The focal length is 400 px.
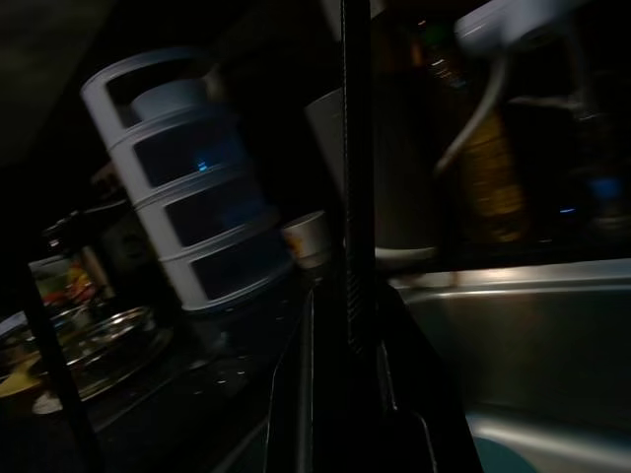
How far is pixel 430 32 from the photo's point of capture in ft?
1.493

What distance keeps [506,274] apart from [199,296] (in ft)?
1.530

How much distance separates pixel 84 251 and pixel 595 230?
3.198ft

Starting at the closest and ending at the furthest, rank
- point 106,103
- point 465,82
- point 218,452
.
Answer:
point 218,452 → point 465,82 → point 106,103

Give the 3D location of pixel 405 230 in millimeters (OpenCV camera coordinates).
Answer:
(109, 3, 500)

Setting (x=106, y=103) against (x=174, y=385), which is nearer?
(x=174, y=385)

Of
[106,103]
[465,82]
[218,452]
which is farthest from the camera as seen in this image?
[106,103]

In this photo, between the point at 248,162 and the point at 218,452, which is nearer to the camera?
the point at 218,452

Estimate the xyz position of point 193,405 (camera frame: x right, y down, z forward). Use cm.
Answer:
(-11.8, 17.0, 37.9)

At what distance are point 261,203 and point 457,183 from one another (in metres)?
0.335

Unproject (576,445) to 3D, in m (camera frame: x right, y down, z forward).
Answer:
(0.248, 0.211, 0.386)

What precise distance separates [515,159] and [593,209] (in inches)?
3.68

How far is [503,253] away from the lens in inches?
17.50

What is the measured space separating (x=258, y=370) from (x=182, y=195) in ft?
1.136

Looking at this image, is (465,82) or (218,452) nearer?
(218,452)

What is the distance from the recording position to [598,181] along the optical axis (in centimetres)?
36.9

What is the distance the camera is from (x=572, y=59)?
362 millimetres

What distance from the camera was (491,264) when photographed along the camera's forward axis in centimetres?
43.8

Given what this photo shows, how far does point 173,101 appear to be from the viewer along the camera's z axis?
0.639 m

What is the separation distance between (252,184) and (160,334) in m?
0.281

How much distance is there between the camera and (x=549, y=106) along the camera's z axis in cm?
42.0

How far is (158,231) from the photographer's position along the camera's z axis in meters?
0.659

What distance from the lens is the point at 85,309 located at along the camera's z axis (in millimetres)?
725
